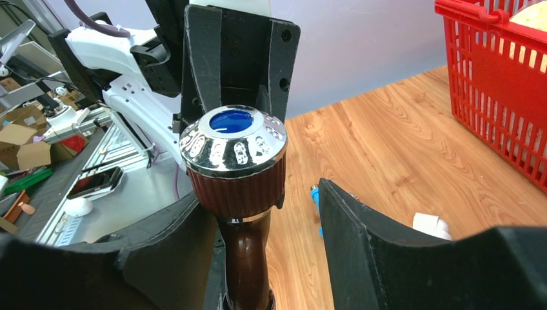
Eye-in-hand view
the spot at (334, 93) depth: 78.7 cm
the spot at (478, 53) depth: 40.9 cm
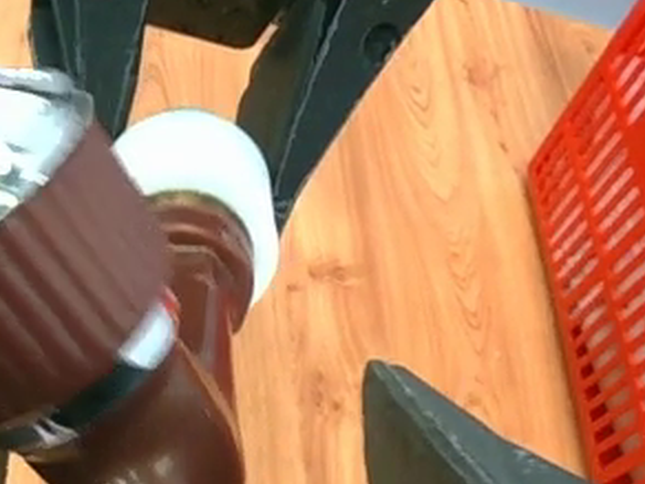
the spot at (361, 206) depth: 63.8 cm
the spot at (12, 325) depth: 9.5 cm
